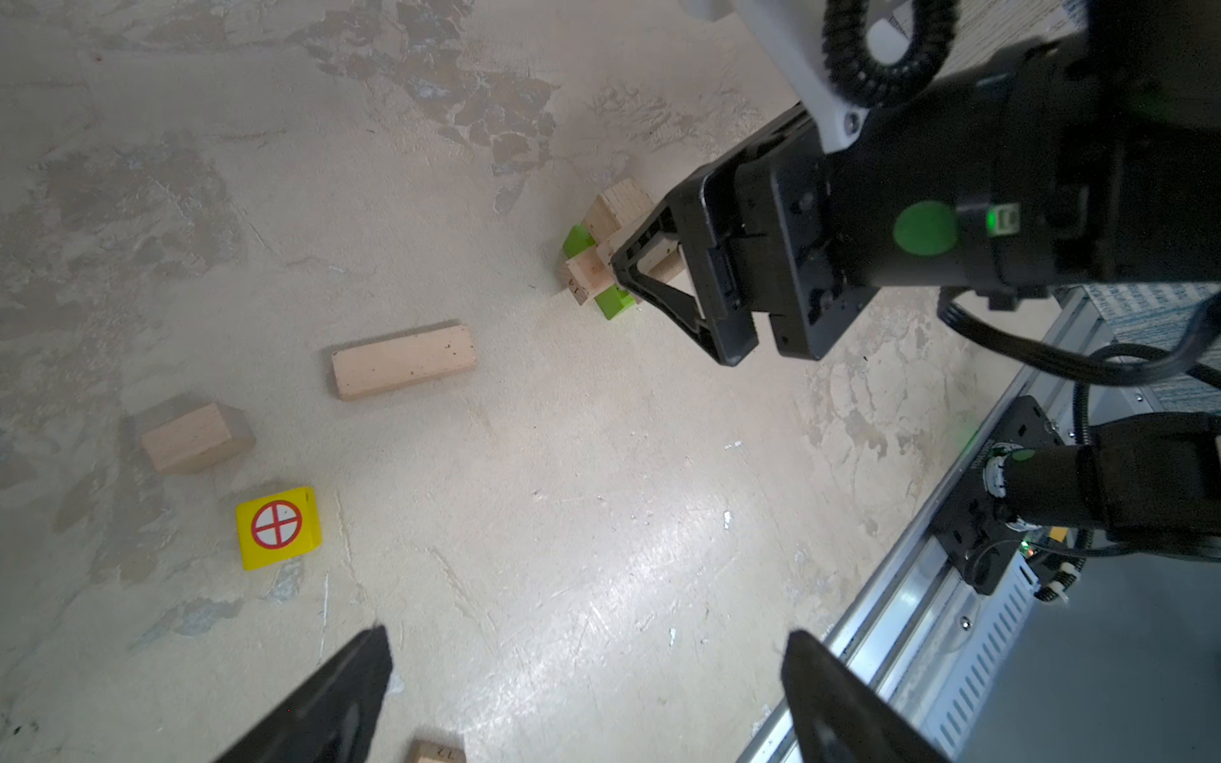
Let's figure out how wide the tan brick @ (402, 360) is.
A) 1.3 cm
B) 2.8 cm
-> B) 2.8 cm
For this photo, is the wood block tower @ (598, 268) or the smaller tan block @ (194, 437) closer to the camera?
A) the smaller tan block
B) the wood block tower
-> A) the smaller tan block
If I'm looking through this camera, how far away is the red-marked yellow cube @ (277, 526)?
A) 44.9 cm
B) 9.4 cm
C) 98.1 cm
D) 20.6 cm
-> D) 20.6 cm
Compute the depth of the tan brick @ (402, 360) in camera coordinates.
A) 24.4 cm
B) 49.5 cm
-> A) 24.4 cm
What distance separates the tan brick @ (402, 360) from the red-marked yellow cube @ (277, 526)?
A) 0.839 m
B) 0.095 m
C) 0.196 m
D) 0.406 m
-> B) 0.095 m
